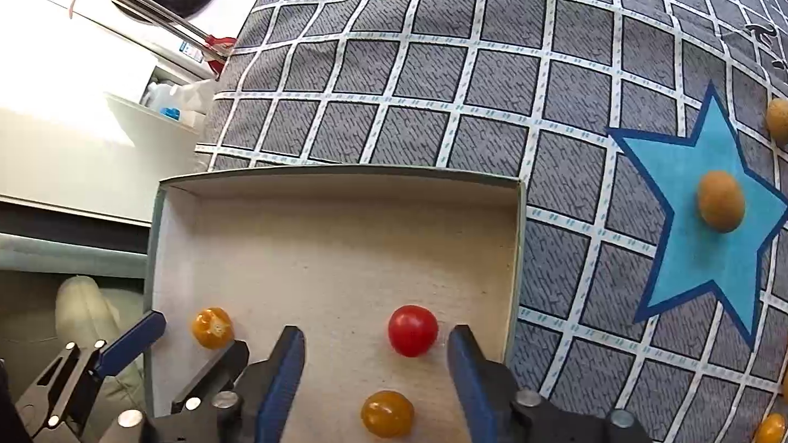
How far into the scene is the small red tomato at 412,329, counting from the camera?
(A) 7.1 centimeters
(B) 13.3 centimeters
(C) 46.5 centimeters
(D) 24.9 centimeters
B

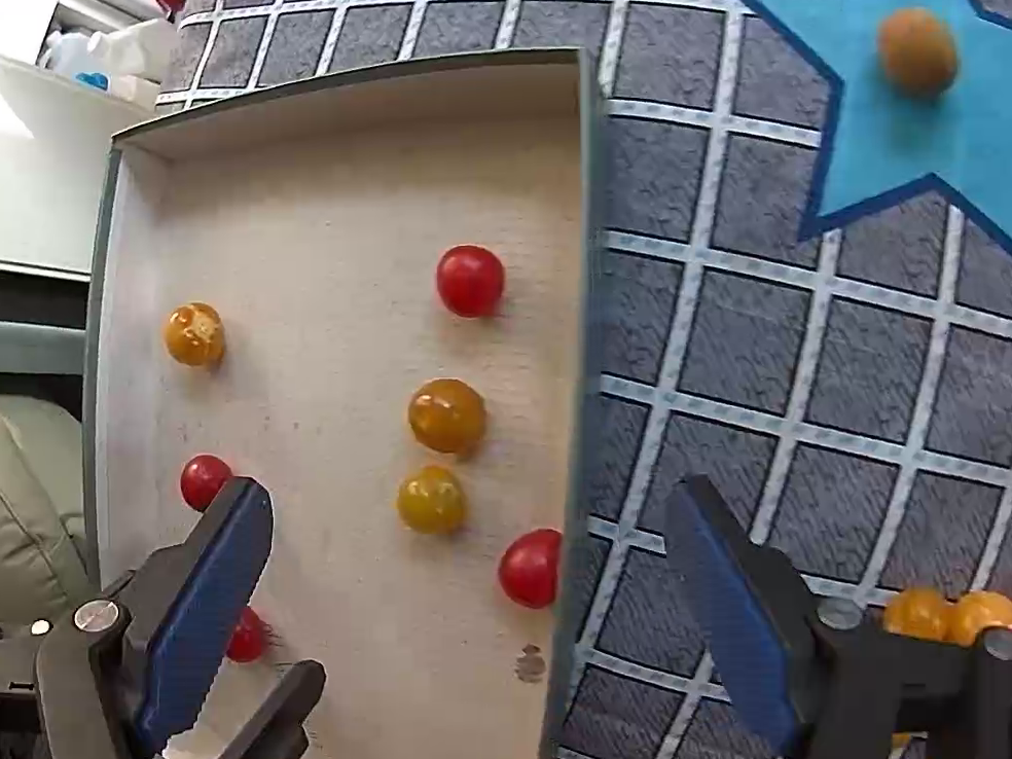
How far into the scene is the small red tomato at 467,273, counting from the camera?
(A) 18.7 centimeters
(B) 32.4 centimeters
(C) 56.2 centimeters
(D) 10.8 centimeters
A

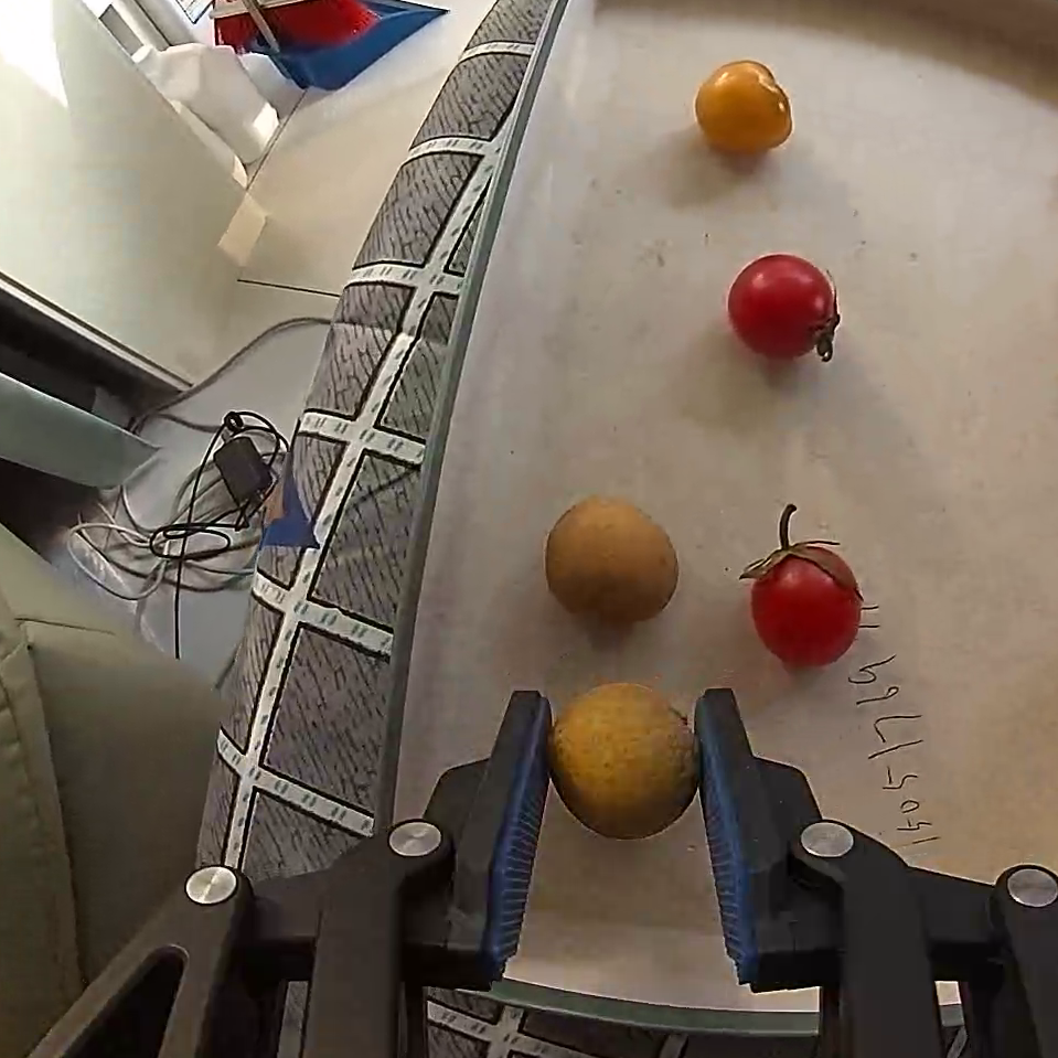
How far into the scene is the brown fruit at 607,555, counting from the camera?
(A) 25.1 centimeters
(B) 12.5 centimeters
B

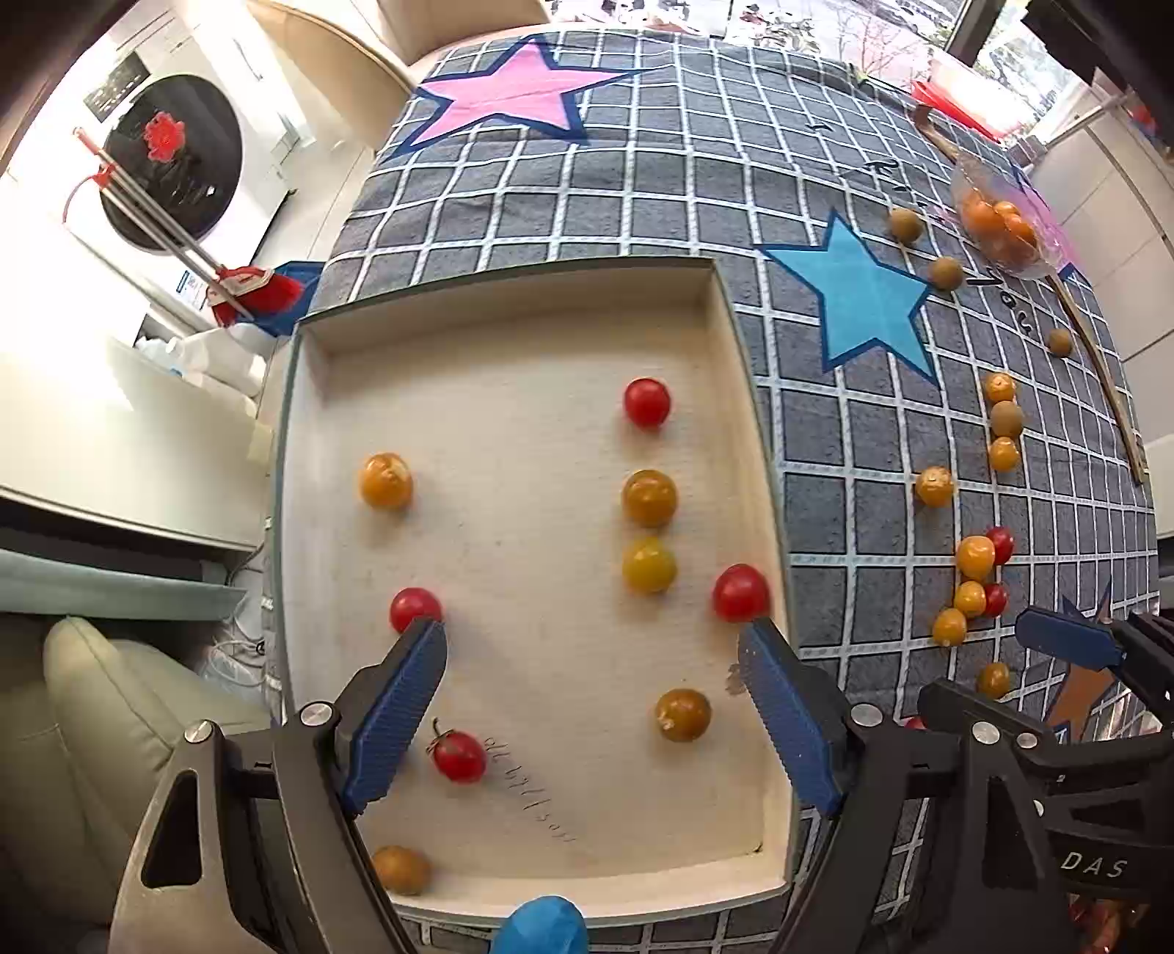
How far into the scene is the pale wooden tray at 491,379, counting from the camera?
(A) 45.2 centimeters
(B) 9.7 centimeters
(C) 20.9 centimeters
C

